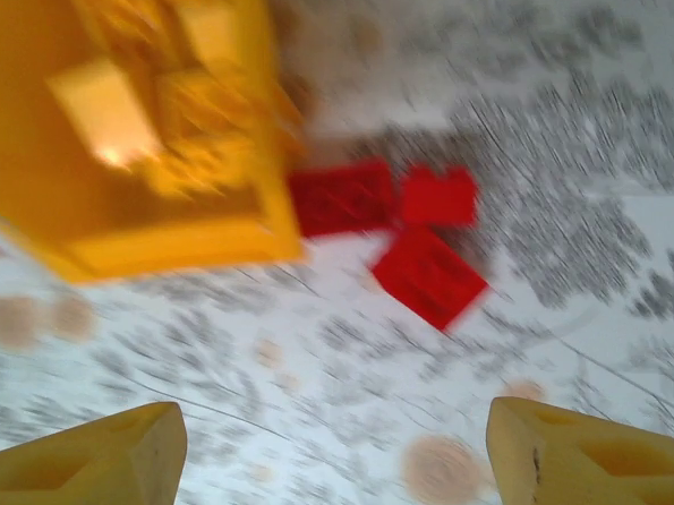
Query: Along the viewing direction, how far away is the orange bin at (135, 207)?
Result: around 23.1 centimetres
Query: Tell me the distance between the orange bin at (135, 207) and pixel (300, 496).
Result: around 17.8 centimetres
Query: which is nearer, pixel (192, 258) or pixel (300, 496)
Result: pixel (192, 258)
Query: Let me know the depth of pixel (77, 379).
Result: around 25.5 centimetres
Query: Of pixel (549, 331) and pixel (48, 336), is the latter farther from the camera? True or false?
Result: true
